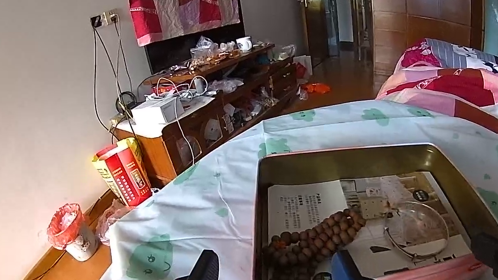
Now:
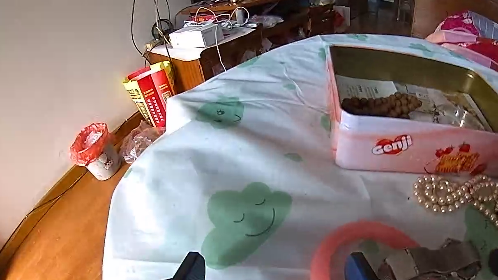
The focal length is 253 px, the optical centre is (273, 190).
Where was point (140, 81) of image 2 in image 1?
[107, 160]
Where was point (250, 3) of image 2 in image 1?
[209, 69]
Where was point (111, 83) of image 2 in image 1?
[81, 162]
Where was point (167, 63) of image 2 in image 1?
[132, 140]
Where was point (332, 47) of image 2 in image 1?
[263, 159]
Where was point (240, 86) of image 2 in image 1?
[173, 218]
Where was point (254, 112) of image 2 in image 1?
[183, 258]
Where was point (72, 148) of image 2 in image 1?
[49, 230]
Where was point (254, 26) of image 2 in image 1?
[213, 95]
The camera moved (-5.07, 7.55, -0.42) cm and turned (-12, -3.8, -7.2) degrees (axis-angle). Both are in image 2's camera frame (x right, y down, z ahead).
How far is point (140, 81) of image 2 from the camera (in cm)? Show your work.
Match in image 1: (107, 160)
Lens distortion: too large to triangulate
Depth by eye: about 101.2 cm
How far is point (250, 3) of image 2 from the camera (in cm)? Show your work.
Match in image 1: (209, 69)
Lens distortion: too large to triangulate
Depth by eye: about 103.6 cm
